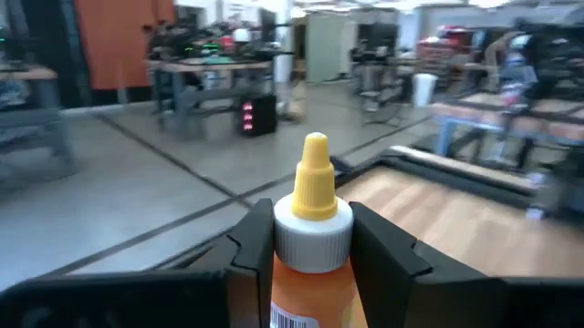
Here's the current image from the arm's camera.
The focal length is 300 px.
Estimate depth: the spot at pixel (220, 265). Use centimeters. 6.1 centimeters
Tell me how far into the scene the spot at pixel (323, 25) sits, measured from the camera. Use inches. 200.7 inches
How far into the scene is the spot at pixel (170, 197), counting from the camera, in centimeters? 240.7 centimeters
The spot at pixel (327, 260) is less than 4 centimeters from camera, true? no
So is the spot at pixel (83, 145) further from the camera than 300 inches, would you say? no
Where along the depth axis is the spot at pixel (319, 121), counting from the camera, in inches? 185.6 inches
